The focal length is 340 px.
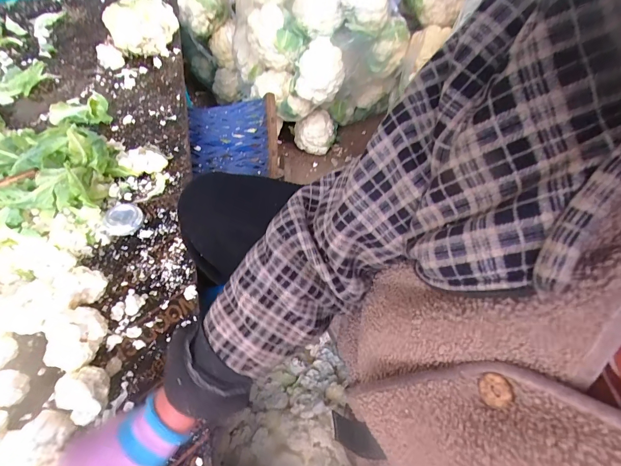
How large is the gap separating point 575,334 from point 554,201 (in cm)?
6.4

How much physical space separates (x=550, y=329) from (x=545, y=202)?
0.063 m

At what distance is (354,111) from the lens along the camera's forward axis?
49.92 inches

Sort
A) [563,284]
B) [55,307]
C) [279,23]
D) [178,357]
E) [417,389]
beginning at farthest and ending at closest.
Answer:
1. [279,23]
2. [55,307]
3. [178,357]
4. [417,389]
5. [563,284]

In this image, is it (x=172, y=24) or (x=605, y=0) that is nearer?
(x=605, y=0)

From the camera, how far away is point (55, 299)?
496 mm

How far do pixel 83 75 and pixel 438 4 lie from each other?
3.344 feet

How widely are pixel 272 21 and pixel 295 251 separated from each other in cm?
98.9

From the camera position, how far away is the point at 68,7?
125.0 cm

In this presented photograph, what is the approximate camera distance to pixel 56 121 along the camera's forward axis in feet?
2.640

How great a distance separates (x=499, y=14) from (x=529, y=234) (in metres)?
0.123

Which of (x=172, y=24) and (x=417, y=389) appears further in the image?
(x=172, y=24)

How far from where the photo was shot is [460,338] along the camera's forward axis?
0.201 metres

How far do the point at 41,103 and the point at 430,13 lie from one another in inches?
43.53

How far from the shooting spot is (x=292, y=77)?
3.416 feet

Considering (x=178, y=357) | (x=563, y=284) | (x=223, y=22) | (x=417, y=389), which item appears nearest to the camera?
(x=563, y=284)

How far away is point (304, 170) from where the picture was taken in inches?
46.97

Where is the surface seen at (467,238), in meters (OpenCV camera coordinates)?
(0.085, 0.003, 0.182)

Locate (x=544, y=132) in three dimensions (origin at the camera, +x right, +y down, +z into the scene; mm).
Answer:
(111, -48, 160)

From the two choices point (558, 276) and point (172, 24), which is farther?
point (172, 24)

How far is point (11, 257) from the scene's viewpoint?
56.1cm

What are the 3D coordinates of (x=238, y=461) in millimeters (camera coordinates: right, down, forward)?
(-126, 399, 590)

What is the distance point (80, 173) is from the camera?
2.049 feet
